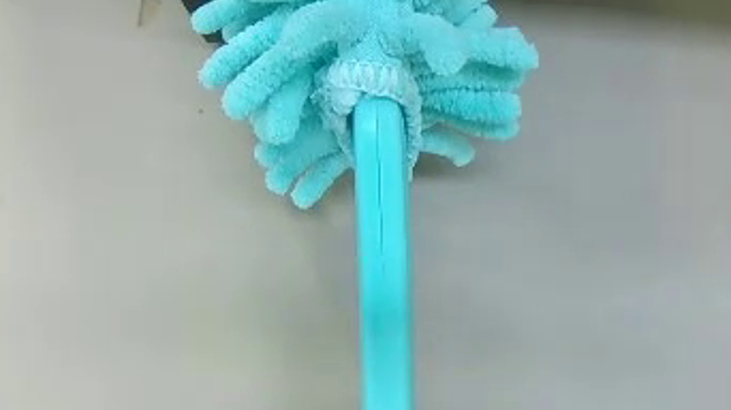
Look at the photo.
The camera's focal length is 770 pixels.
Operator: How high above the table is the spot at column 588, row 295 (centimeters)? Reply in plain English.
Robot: It's 0.0 cm up.
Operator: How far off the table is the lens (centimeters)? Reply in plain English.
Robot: It's 23.4 cm up.
